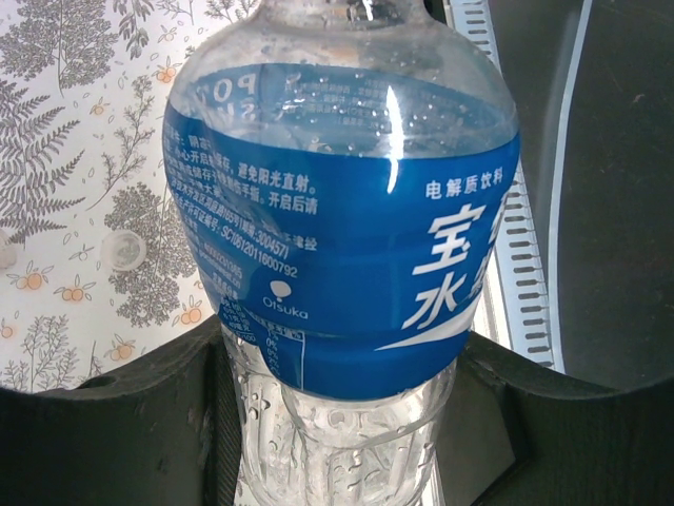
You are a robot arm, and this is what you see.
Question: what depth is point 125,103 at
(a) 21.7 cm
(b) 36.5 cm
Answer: b

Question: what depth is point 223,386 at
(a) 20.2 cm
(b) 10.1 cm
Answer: b

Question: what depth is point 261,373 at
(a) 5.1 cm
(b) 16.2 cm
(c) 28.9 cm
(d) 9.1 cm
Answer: d

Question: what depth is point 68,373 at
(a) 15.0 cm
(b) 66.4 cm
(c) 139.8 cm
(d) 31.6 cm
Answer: d

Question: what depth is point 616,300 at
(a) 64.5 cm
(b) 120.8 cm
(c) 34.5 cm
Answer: c

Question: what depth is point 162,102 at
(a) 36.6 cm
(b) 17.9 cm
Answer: a

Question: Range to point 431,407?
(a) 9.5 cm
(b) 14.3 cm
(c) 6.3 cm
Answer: a

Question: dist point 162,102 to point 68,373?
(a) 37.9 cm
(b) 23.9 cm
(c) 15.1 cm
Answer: b

